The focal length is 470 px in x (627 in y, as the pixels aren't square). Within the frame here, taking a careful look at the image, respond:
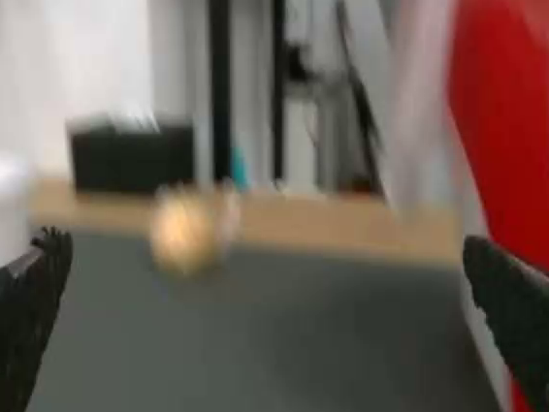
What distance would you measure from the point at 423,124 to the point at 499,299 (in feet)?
0.55

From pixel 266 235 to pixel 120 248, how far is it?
19.5 cm

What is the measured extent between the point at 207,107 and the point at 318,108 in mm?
952

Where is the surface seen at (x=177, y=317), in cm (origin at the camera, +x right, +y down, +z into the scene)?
(-9.7, 8.4, 46.2)

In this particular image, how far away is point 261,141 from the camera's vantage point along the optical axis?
1.64 m

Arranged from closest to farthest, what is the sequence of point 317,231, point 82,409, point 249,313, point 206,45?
point 82,409
point 249,313
point 317,231
point 206,45

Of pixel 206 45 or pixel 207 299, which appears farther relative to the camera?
pixel 206 45

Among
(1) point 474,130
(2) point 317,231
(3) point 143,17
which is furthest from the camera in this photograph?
(3) point 143,17

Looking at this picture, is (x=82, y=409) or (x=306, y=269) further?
(x=306, y=269)

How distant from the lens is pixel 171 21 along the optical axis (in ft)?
3.24

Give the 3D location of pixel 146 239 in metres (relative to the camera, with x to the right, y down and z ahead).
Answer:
(-0.176, 0.035, 0.634)

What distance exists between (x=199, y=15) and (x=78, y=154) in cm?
41.2

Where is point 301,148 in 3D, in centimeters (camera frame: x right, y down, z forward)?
(10.9, -18.1, 203.8)

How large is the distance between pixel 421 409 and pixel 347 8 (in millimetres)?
2793

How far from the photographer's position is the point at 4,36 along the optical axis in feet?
3.22

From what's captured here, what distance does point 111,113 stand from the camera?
94.3cm

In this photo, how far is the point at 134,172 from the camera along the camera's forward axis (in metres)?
0.83

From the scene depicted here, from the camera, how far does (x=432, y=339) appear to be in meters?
0.43

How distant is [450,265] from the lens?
1.844ft

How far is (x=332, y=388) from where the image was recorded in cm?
37.5

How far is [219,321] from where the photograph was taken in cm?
45.5

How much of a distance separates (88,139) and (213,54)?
309 millimetres

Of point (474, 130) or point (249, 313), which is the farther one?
point (249, 313)
